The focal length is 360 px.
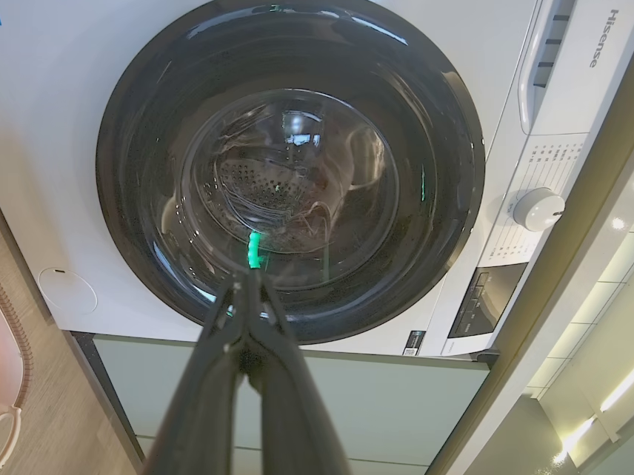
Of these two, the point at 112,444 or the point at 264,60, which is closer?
the point at 264,60

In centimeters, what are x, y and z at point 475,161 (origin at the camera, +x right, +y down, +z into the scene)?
(16.7, -8.2, 42.0)

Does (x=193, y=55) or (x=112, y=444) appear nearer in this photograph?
(x=193, y=55)

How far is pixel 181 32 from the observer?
1.139 feet

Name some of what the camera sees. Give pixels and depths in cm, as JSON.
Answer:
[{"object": "washer", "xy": [297, 296], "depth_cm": 57.4}]

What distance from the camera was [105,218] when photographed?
18.05 inches

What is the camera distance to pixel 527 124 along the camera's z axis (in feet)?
1.418

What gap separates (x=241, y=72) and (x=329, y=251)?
27.6 centimetres

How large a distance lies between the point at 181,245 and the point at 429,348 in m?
0.450

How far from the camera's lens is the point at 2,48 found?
1.213 ft

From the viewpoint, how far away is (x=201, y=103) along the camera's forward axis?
0.413 metres

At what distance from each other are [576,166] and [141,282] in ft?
1.912

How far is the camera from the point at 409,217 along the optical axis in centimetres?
49.1

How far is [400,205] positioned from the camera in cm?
49.0

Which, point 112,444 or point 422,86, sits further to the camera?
point 112,444

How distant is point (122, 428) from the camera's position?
969 mm

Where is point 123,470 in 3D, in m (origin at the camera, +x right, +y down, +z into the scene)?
(-0.583, 0.716, 1.012)

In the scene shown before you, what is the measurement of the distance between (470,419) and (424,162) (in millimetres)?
600
